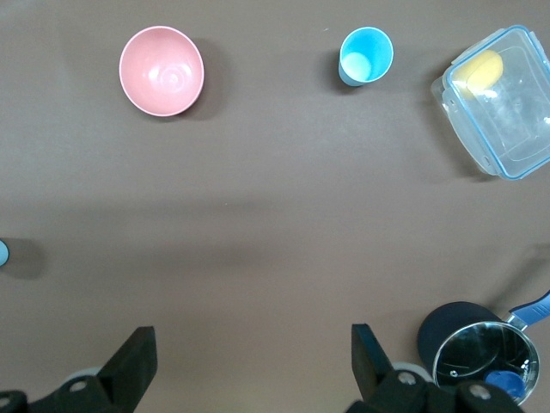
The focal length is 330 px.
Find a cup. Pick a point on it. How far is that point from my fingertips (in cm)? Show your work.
Where the fingertips would meet: pixel (255, 329), depth: about 16.4 cm
Cup: pixel (367, 47), depth: about 52.6 cm
Forward = object depth - fingertip depth = 52.6 - 16.4 = 36.2 cm
Right of the fingertips: about 15.4 cm
Down from the fingertips: about -31.4 cm
Total distance = sqrt(forward^2 + right^2 + down^2) = sqrt(36.2^2 + 15.4^2 + (-31.4)^2) = 50.3 cm
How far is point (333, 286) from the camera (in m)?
0.62
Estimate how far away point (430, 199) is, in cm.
58.5
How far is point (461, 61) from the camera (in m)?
0.49
